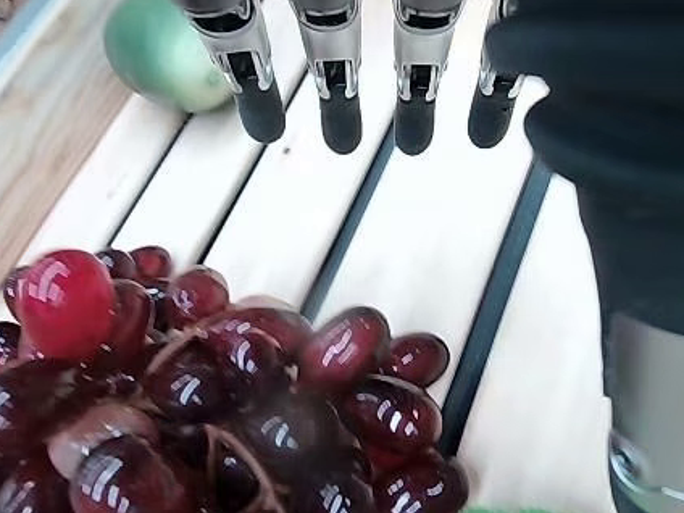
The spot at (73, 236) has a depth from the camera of 31.4 cm.
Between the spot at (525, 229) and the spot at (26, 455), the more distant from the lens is the spot at (525, 229).
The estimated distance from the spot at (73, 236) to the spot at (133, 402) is 20.5 cm.
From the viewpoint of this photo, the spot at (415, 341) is 16.0 cm away.
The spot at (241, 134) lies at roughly 29.2 cm from the camera.
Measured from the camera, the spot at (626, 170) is 5.0 cm away.
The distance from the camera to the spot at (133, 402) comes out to 14.0 cm.
